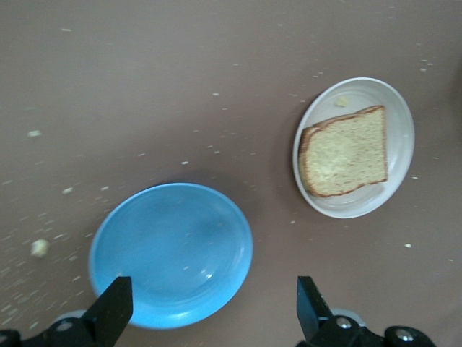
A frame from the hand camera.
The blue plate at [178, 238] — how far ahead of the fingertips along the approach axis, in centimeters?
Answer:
19.7
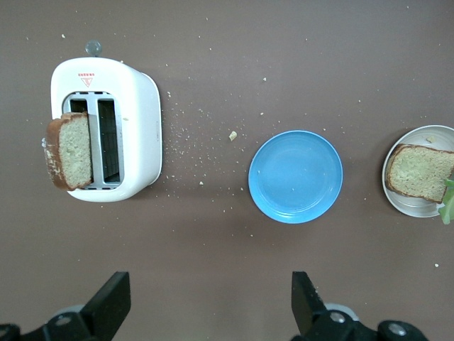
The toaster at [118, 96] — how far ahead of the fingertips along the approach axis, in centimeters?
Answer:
25.9
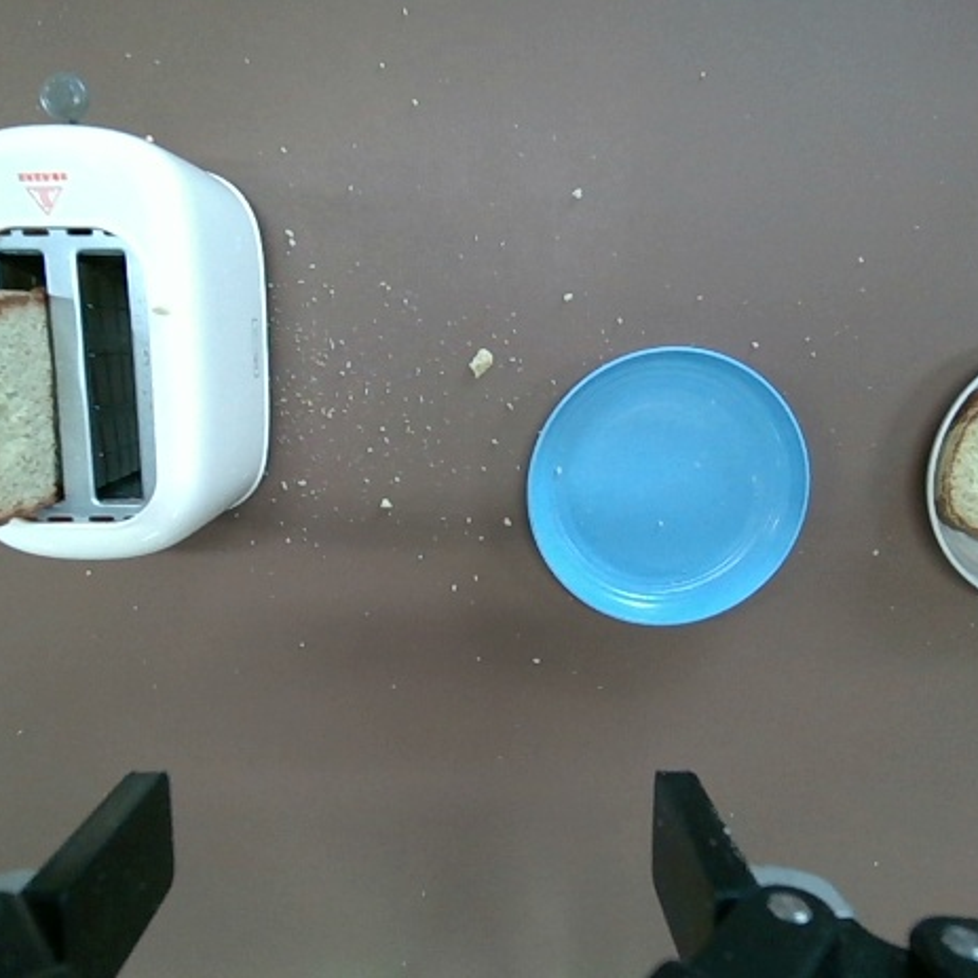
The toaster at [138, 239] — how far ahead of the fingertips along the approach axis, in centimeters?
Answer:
25.4
